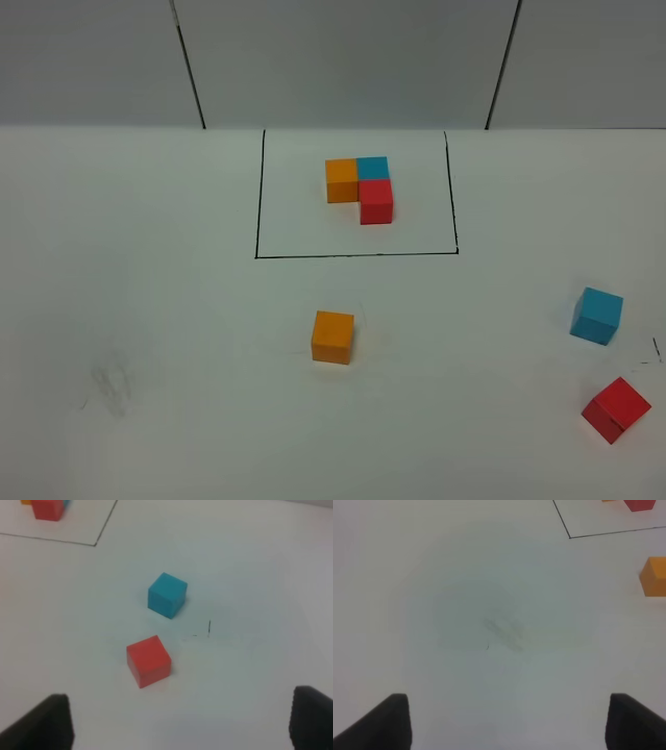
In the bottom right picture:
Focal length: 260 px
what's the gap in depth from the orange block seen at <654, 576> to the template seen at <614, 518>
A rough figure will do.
I'd say 4 inches.
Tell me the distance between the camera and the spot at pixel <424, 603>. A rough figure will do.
13 inches or so.
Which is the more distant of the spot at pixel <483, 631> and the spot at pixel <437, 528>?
The spot at pixel <437, 528> is further.
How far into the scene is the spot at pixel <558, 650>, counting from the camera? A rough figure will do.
Approximately 12 inches.
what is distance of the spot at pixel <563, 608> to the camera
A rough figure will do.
It's about 13 inches away.
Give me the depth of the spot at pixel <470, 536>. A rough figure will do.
Maybe 16 inches.
